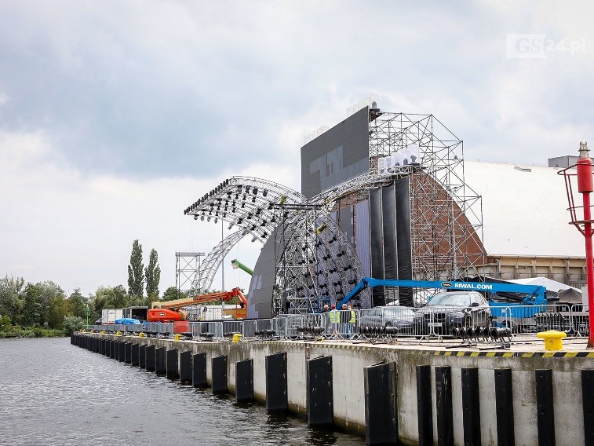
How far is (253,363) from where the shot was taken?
99.0 feet

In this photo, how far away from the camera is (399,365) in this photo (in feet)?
57.1

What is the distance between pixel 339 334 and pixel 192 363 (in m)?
13.9

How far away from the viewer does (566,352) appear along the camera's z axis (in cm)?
1309

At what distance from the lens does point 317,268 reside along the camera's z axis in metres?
57.0

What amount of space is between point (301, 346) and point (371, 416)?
7844 millimetres

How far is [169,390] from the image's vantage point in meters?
37.2

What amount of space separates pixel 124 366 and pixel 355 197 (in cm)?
2386

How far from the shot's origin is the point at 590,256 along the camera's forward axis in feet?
47.6

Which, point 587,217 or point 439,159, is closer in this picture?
point 587,217

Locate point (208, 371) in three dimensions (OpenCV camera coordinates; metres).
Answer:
(-4.53, 7.60, 37.61)

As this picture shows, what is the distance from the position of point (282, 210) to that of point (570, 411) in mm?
46852

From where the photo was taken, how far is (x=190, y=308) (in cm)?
7781

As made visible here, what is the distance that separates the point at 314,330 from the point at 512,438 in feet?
45.6

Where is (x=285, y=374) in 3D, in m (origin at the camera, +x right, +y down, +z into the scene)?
(-0.42, 5.38, 26.18)

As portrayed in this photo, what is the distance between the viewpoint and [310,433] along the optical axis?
840 inches

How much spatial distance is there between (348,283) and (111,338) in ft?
95.4

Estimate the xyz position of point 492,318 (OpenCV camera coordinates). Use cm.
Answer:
(627, 306, 2353)

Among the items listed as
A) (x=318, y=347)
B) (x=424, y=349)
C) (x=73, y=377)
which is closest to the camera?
(x=424, y=349)

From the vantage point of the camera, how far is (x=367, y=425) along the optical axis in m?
17.2

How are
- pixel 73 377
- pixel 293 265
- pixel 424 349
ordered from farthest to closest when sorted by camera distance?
1. pixel 293 265
2. pixel 73 377
3. pixel 424 349

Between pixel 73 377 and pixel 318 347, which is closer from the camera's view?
pixel 318 347
